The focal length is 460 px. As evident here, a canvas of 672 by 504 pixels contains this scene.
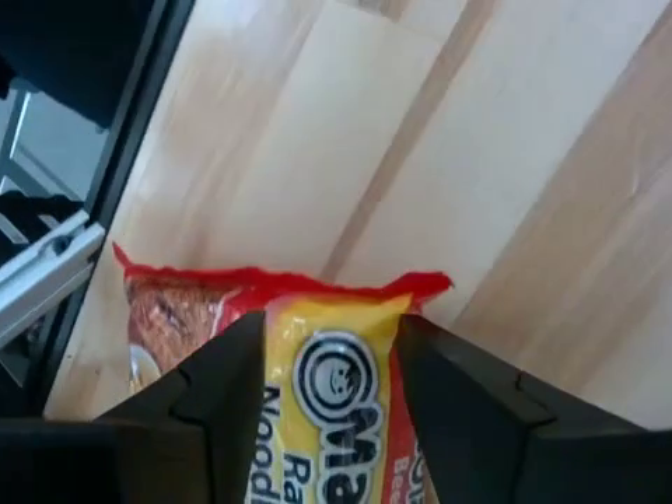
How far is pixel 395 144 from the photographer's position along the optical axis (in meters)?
0.14

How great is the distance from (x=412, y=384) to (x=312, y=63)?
10.6 centimetres

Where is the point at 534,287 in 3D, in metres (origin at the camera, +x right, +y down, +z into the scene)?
(0.052, 0.009, 0.125)

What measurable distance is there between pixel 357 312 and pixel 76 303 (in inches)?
6.09

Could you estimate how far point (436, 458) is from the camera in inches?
3.42

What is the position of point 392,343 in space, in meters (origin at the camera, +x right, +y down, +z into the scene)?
(0.013, 0.022, 0.113)

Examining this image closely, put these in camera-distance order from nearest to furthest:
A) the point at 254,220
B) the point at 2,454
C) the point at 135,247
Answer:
the point at 2,454 < the point at 254,220 < the point at 135,247

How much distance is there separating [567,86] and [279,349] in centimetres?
9.9

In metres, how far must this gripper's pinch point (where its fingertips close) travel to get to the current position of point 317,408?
0.02

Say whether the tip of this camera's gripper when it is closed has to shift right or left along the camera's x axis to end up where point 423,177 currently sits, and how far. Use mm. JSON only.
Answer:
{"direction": "right", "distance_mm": 25}

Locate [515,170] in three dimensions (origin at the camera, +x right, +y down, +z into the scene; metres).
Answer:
(0.047, -0.022, 0.126)

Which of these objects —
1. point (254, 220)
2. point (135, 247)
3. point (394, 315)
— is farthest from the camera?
point (135, 247)

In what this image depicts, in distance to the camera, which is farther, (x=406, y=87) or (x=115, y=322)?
(x=115, y=322)

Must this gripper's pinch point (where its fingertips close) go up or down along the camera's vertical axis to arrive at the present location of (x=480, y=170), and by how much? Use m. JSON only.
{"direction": "up", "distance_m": 0.042}

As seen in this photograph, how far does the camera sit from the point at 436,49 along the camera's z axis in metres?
0.13

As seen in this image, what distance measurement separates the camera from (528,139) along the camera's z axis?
0.408ft

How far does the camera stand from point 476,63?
5.07 inches

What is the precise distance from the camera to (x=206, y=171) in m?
0.17

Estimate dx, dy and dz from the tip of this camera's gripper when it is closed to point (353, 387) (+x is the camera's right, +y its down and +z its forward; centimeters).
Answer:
(0.4, 1.4, 0.2)

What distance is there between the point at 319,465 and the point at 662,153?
11.1 cm

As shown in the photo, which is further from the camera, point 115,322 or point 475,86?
point 115,322

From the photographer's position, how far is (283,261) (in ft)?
0.51

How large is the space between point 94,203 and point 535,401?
0.19 m

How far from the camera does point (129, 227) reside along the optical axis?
0.610 feet

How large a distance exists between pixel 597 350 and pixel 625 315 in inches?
0.43

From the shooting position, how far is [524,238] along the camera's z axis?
0.13 meters

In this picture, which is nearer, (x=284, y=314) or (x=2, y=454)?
(x=2, y=454)
